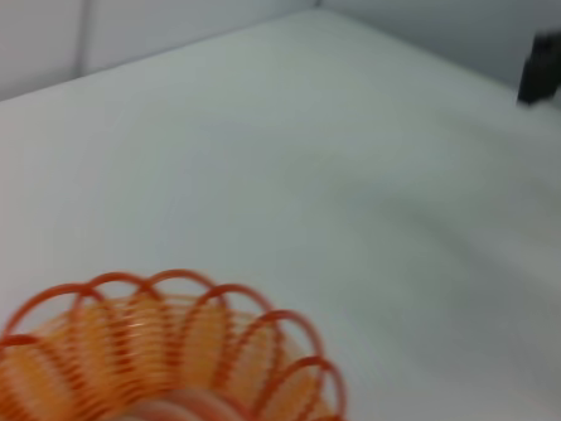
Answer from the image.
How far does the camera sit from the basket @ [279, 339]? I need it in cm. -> around 32.6 centimetres
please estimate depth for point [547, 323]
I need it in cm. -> around 47.4 centimetres
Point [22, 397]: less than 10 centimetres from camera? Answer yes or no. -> no
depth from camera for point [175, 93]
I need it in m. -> around 0.605 metres
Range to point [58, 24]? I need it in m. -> around 0.537 metres
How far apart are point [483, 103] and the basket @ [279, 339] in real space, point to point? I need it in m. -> around 0.514 metres
